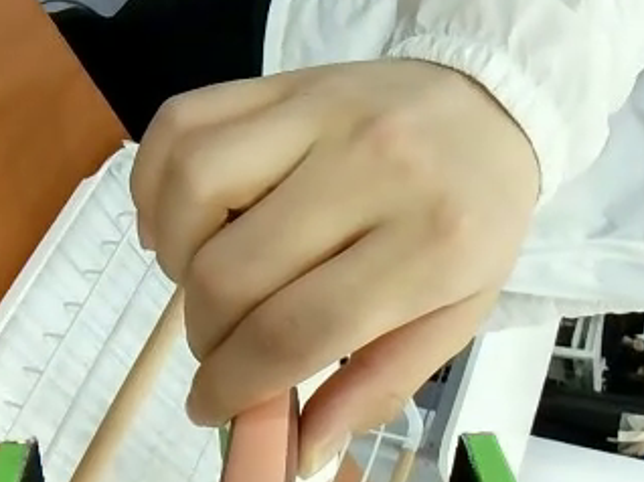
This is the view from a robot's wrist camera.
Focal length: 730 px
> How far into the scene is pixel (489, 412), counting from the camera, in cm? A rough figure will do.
134 cm.
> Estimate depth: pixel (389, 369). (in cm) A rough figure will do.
21 cm.
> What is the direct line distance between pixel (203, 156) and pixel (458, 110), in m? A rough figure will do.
0.08 m.
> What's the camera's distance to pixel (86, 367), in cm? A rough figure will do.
51 cm.
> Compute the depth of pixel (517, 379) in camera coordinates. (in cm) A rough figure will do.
150 cm.
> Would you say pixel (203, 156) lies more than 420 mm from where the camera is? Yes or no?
No.
